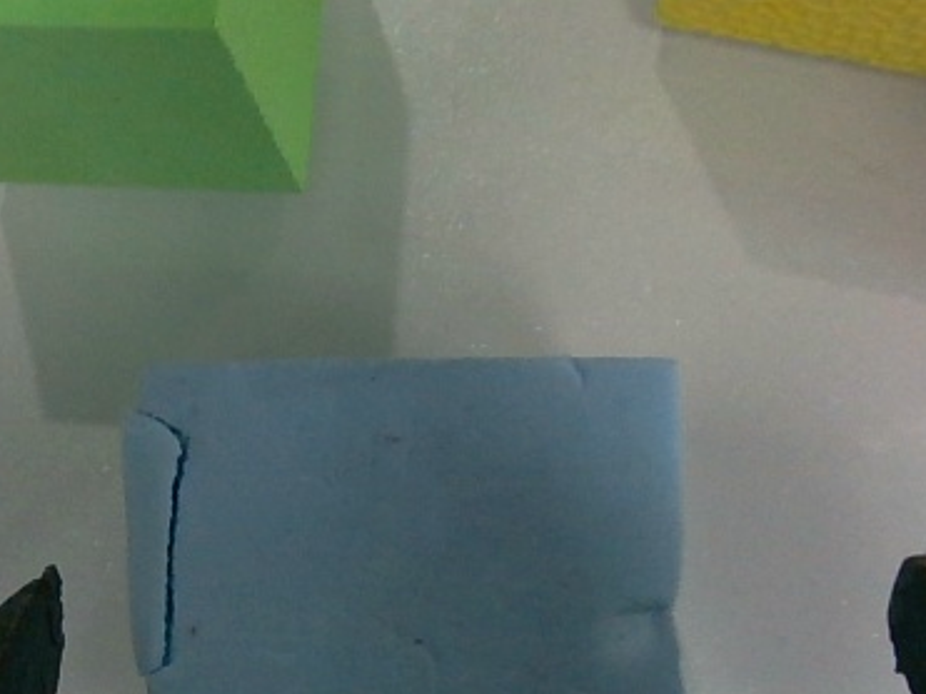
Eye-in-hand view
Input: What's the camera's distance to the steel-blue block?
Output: 0.104 m
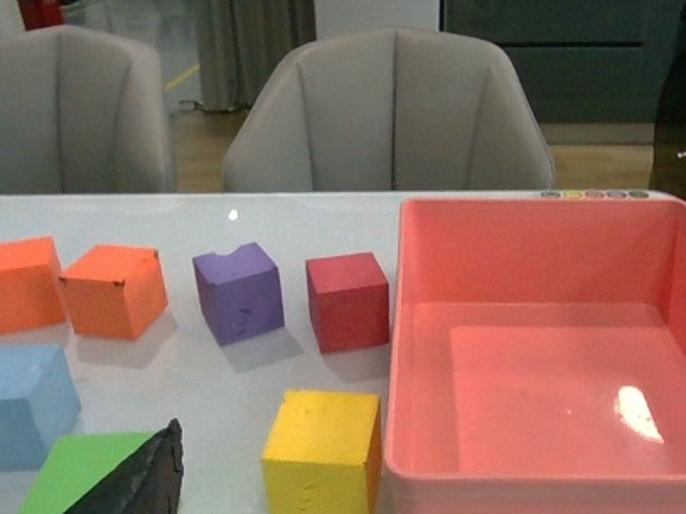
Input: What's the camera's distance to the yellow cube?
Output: 0.371 m
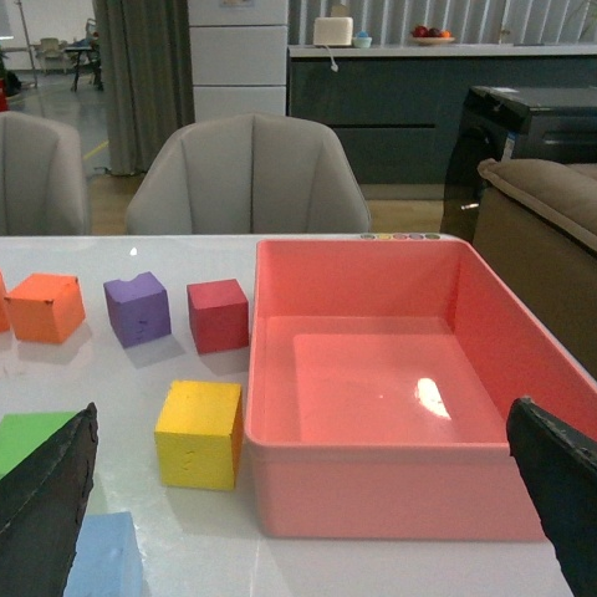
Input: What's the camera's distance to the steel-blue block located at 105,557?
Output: 0.286 m
